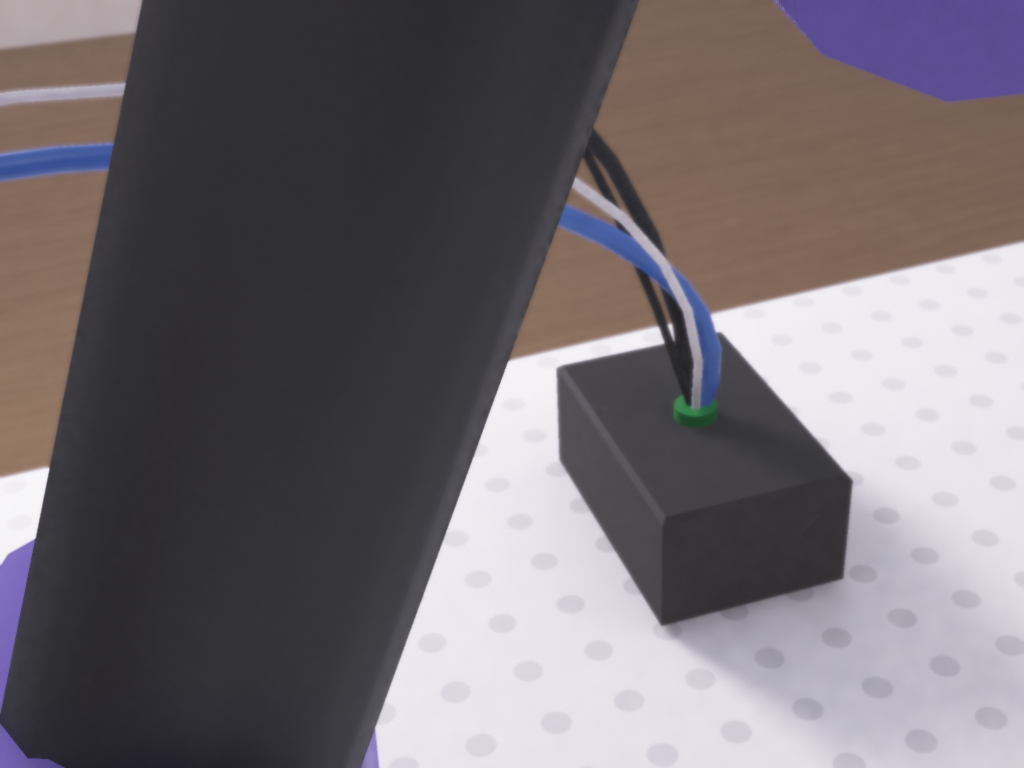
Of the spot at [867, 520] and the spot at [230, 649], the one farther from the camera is the spot at [867, 520].
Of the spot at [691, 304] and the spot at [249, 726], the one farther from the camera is the spot at [691, 304].
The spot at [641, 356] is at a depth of 587 mm.
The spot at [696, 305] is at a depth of 531 mm.
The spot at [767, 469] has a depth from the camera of 521 mm.
